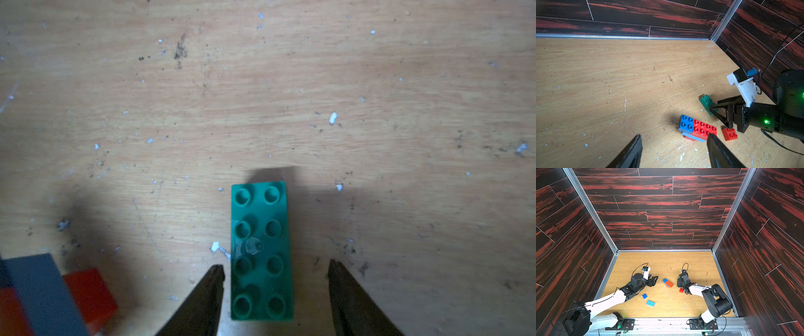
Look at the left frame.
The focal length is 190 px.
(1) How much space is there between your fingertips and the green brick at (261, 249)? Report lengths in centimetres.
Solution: approx. 1.6 cm
